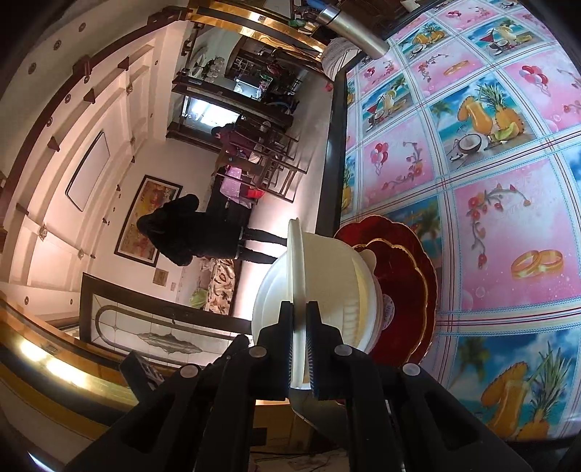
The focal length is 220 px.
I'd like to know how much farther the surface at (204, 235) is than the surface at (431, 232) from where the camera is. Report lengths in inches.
~62 inches
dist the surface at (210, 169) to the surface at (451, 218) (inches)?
~214 inches
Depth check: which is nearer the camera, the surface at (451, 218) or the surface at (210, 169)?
the surface at (451, 218)
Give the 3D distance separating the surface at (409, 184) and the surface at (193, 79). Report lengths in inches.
~184 inches
